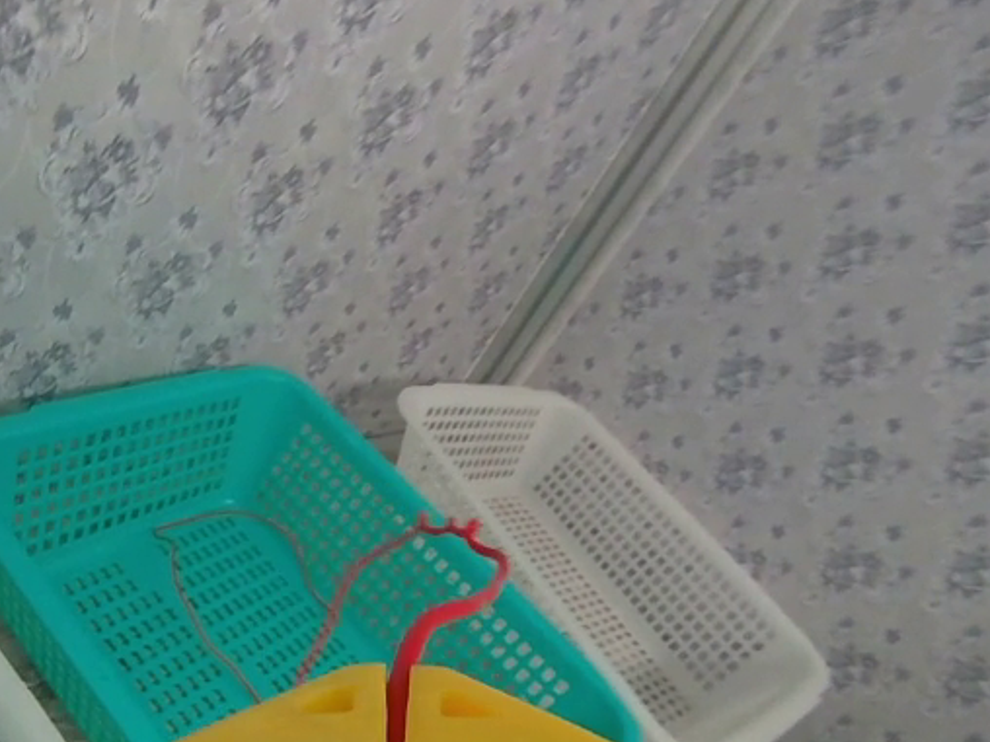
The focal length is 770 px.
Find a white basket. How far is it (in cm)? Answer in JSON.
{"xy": [714, 668], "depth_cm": 65.6}
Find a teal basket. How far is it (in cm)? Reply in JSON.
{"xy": [65, 487], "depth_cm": 44.7}
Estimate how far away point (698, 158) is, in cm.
67.6
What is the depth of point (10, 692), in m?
0.294
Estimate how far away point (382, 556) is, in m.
0.527
